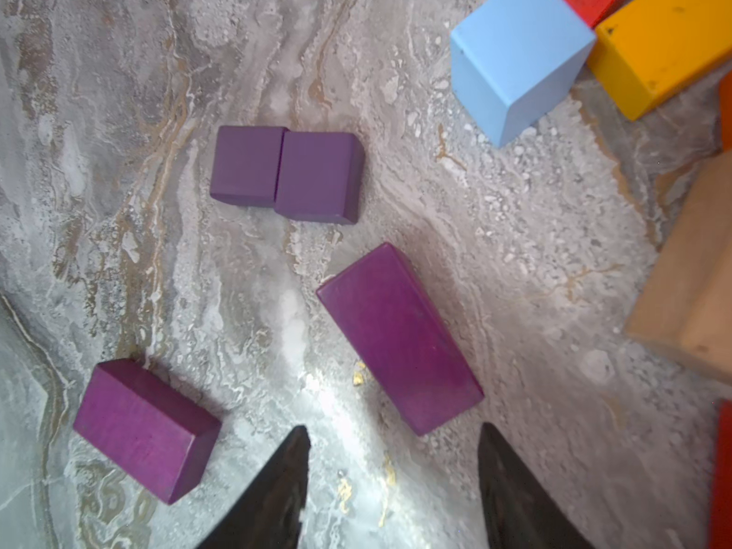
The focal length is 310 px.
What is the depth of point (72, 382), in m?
0.16
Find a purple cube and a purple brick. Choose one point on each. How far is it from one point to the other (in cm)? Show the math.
Purple cube: at (139, 422), depth ~ 12.8 cm
Purple brick: at (247, 147), depth ~ 12.6 cm
Offset in the image plane ~ 11.4 cm
Depth offset = 12.8 - 12.6 = 0.2 cm
Straight-line distance = sqrt(offset in the image plane**2 + depth offset**2) = sqrt(11.4**2 + 0.2**2) = 11.4 cm
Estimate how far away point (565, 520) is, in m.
0.06
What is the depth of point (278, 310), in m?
0.13
